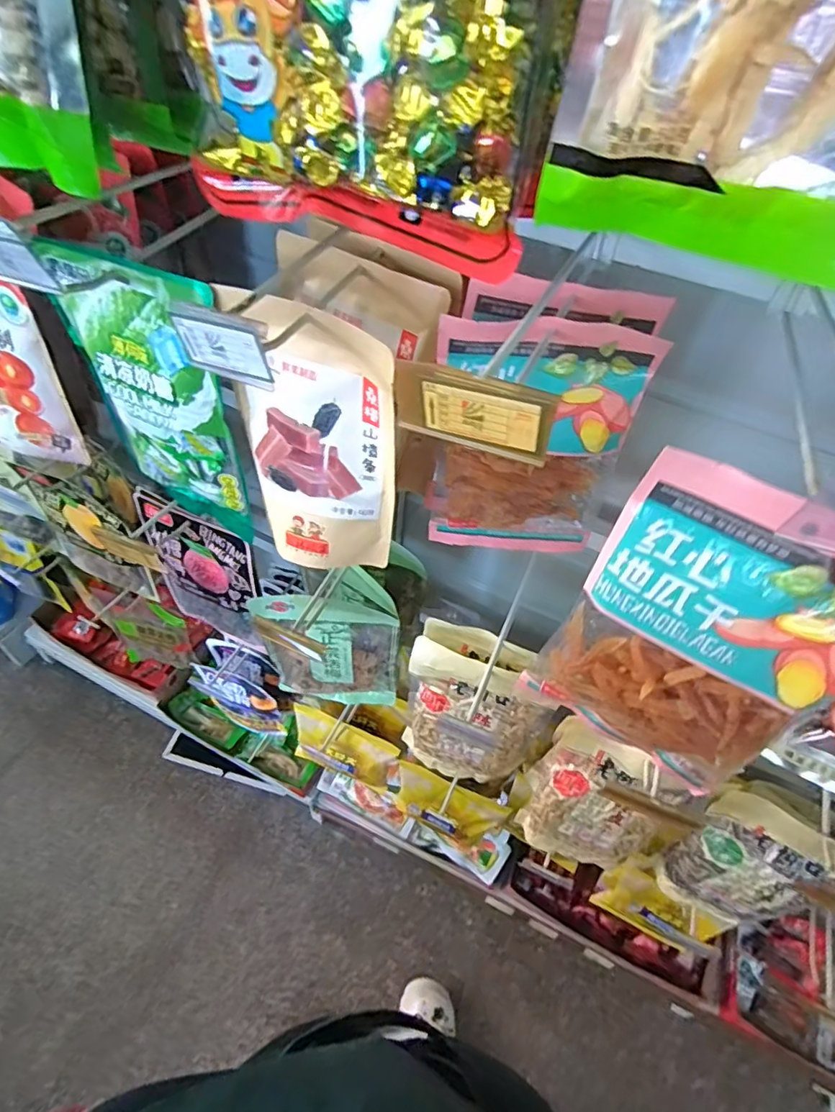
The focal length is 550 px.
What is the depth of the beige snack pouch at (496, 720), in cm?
69.3
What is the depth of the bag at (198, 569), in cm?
70.7
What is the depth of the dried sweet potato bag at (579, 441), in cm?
45.9
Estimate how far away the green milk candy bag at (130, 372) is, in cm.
50.0
